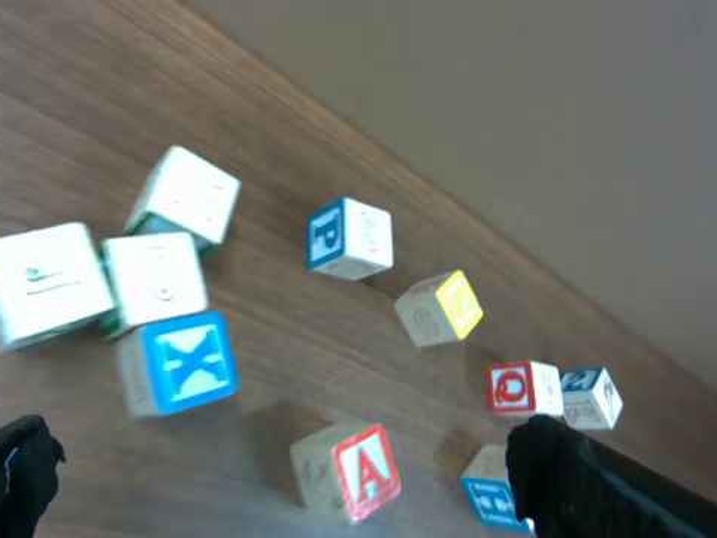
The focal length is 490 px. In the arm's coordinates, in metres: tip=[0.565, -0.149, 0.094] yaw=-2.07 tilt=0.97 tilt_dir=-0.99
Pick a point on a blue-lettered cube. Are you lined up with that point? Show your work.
Blue-lettered cube: at (175, 353)
Where the gripper would land if it went straight down: (124, 445)
Error right in the image ≈ 0.004 m
Error up in the image ≈ 0.028 m
Image right, in the arm's axes = (cos(yaw), sin(yaw)) = (cos(-2.07), sin(-2.07)) = (-0.479, -0.878)
Image up, in the arm's axes = (-sin(yaw), cos(yaw)) = (0.878, -0.479)
Move = error right · image right + error up · image up = 0.004 · (-0.479, -0.878) + 0.028 · (0.878, -0.479) = (0.023, -0.017) m
New position = tip + move = (0.565, -0.149) + (0.023, -0.017) = (0.588, -0.166) m
Length of the move = √(0.023² + (-0.017)²) = 0.029 m
Lined up (within 0.02 m)? 0.029 ≥ 0.02, so no
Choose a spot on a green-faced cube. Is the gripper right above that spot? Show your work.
Green-faced cube: at (188, 195)
Where the gripper would land if it went straight down: (124, 445)
Error right in the image ≈ 0.003 m
Error up in the image ≈ 0.088 m
Image right, in the arm's axes = (cos(yaw), sin(yaw)) = (cos(-2.07), sin(-2.07)) = (-0.479, -0.878)
Image up, in the arm's axes = (-sin(yaw), cos(yaw)) = (0.878, -0.479)
Move = error right · image right + error up · image up = 0.003 · (-0.479, -0.878) + 0.088 · (0.878, -0.479) = (0.076, -0.045) m
New position = tip + move = (0.565, -0.149) + (0.076, -0.045) = (0.641, -0.194) m
Length of the move = √(0.076² + (-0.045)²) = 0.088 m
Lined up (within 0.02 m)? 0.088 ≥ 0.02, so no
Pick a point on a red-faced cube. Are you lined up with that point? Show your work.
Red-faced cube: at (523, 381)
Where the gripper would land if it went straight down: (124, 445)
Error right in the image ≈ 0.221 m
Error up in the image ≈ 0.039 m
Image right, in the arm's axes = (cos(yaw), sin(yaw)) = (cos(-2.07), sin(-2.07)) = (-0.479, -0.878)
Image up, in the arm's axes = (-sin(yaw), cos(yaw)) = (0.878, -0.479)
Move = error right · image right + error up · image up = 0.221 · (-0.479, -0.878) + 0.039 · (0.878, -0.479) = (-0.072, -0.213) m
New position = tip + move = (0.565, -0.149) + (-0.072, -0.213) = (0.493, -0.362) m
Length of the move = √((-0.072)² + (-0.213)²) = 0.225 m
Lined up (within 0.02 m)? 0.225 ≥ 0.02, so no
